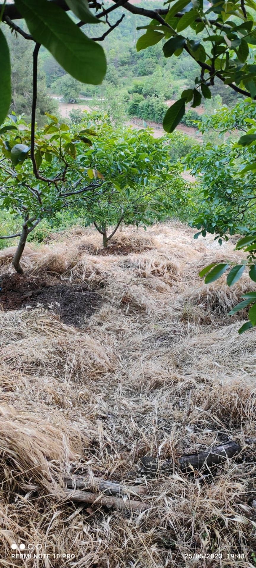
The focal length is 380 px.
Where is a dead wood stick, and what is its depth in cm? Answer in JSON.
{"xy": [105, 500], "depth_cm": 204.3}
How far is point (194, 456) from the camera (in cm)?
225.5
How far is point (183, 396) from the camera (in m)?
2.769
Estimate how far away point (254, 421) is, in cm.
246.7
